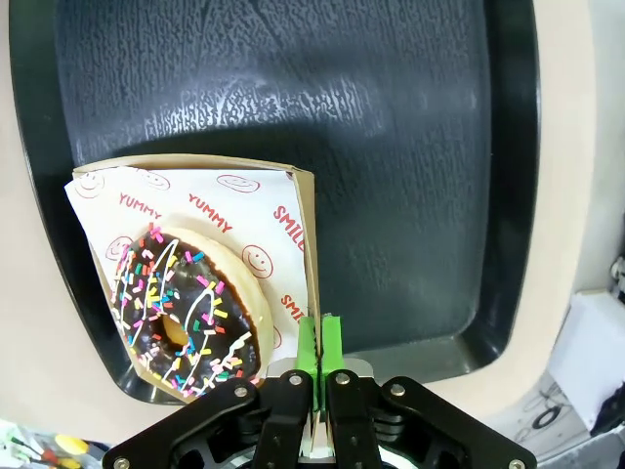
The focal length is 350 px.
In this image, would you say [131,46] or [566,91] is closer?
[131,46]

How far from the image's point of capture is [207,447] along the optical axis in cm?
8.3

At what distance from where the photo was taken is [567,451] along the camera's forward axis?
2.160 metres

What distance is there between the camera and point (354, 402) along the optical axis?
3.52 inches

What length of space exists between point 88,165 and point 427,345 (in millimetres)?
253

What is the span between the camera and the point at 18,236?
200 millimetres

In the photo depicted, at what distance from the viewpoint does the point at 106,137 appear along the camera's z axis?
0.173m

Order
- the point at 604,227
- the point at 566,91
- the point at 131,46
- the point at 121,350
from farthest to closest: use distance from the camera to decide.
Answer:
1. the point at 604,227
2. the point at 121,350
3. the point at 566,91
4. the point at 131,46

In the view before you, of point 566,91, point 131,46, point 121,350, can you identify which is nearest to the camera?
point 131,46

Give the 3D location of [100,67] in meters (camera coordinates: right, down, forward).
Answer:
(-0.120, -0.098, 0.156)

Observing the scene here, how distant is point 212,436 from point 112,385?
0.243 meters

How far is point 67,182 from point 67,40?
0.285ft

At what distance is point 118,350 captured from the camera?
0.218 m

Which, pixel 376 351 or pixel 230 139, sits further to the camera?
pixel 376 351

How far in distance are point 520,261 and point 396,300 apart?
8.5cm

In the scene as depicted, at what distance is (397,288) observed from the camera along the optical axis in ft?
0.738

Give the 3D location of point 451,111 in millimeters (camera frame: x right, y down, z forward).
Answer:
(78, -74, 180)

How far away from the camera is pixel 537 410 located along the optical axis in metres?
1.751

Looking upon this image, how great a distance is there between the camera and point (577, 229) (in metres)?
0.220

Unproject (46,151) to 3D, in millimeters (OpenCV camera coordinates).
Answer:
(-155, -53, 159)

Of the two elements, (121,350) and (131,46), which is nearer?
(131,46)

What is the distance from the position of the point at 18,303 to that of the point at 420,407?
312mm

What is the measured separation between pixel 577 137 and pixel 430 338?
183 millimetres
